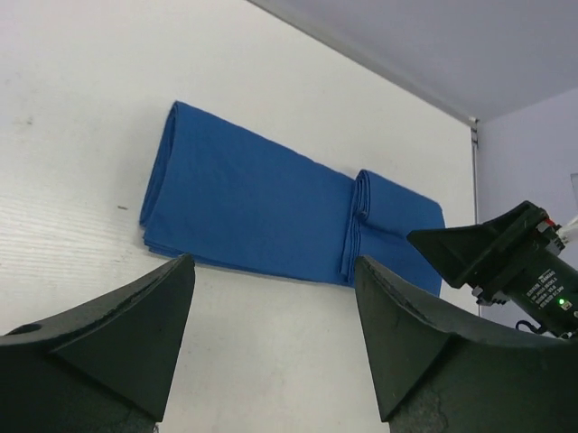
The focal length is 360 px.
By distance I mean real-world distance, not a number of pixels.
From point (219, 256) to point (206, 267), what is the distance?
3.1cm

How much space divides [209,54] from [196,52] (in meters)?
0.018

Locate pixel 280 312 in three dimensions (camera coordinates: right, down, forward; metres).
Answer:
(-0.009, 0.126, 0.485)

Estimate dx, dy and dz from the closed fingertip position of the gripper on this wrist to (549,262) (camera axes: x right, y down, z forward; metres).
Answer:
(0.238, 0.021, 0.162)

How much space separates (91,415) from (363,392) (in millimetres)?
544

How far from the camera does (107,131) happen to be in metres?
0.397

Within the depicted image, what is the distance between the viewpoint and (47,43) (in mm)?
379

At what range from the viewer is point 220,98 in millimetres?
485

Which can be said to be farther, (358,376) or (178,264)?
(358,376)

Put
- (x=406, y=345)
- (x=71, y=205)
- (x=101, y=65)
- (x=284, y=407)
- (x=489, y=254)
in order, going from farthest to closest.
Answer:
(x=284, y=407) → (x=101, y=65) → (x=71, y=205) → (x=489, y=254) → (x=406, y=345)

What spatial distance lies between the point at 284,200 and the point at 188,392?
260 mm

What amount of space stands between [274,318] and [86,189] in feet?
0.908

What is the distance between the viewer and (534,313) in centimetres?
31.3

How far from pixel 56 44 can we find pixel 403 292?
1.494 ft

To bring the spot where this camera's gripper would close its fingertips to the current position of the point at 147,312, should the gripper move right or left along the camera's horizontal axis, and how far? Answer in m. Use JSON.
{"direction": "left", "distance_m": 0.035}

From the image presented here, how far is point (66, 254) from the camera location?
35.6cm

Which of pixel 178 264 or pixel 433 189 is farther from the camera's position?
pixel 433 189

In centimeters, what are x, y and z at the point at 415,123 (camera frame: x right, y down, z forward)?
(26.4, -20.0, 72.5)

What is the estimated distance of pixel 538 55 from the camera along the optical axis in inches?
25.65

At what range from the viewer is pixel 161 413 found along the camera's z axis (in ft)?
0.371

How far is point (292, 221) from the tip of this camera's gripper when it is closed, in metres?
0.328

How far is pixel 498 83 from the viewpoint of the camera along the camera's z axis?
0.738 metres

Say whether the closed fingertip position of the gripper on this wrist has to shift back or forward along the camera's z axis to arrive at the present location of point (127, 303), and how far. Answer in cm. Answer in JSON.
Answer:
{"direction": "back", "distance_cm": 5.7}

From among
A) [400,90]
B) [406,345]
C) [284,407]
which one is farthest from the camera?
[400,90]

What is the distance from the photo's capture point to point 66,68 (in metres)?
0.385

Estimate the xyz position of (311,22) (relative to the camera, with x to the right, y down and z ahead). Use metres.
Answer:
(0.041, -0.343, 0.609)

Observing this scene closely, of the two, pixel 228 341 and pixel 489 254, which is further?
pixel 228 341
